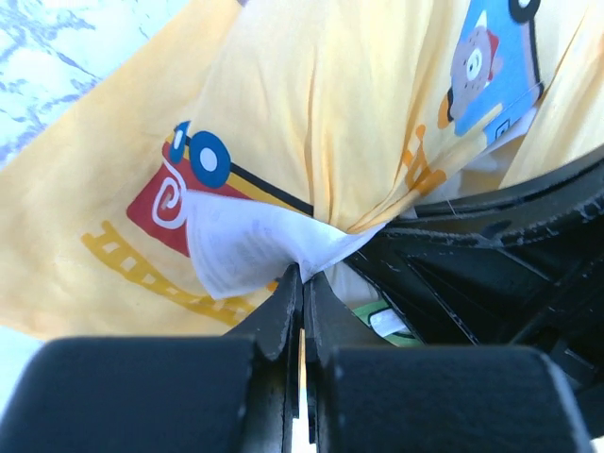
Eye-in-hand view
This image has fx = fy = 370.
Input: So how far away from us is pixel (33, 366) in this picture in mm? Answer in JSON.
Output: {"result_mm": 33}
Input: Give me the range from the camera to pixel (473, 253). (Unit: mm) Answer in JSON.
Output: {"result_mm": 116}
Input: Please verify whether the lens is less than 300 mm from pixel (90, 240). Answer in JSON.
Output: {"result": true}
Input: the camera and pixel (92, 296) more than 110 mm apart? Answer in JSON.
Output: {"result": true}
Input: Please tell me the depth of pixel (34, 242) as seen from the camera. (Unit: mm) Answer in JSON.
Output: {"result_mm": 132}
